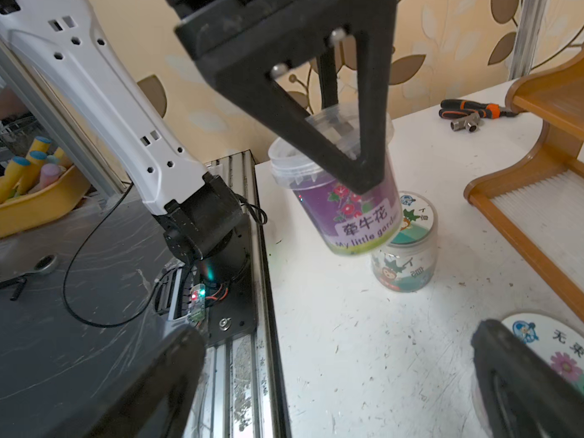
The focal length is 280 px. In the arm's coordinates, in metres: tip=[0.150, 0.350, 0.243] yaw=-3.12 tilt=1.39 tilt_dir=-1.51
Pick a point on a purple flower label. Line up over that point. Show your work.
Purple flower label: at (353, 213)
Spot straight below the gripper: below the picture
Gap right in the picture ≈ 0.009 m
Gap up in the picture ≈ 0.059 m
Picture right, in the arm's axes = (cos(yaw), sin(yaw)) = (cos(-3.12), sin(-3.12)) = (-1.000, -0.022)
Picture up, in the arm's axes = (-sin(yaw), cos(yaw)) = (0.022, -1.000)
Move = gap right · picture right + gap up · picture up = 0.009 · (-1.000, -0.022) + 0.059 · (0.022, -1.000) = (-0.008, -0.059) m
New position = tip + move = (0.150, 0.350) + (-0.008, -0.059) = (0.142, 0.291) m
Distance to move = √((-0.008)² + (-0.059)²) = 0.060 m
Lined up before the move (within 0.02 m)? 0.060 ≥ 0.02, so no
